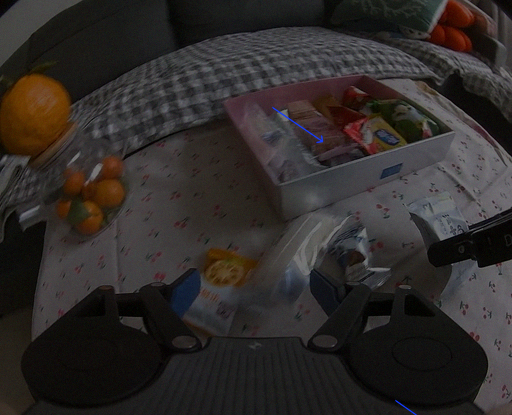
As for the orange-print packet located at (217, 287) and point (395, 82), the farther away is point (395, 82).
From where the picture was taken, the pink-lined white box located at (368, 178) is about 206 mm away.
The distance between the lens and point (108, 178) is 260 mm.
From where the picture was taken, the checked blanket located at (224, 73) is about 331 mm away.
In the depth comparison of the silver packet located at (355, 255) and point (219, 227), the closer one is the silver packet located at (355, 255).
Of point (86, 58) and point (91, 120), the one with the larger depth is point (86, 58).
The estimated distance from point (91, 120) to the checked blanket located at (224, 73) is 241 mm.
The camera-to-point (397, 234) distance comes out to 185 mm.
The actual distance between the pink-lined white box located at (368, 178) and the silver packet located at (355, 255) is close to 82 mm.
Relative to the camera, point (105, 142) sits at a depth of 270 mm.
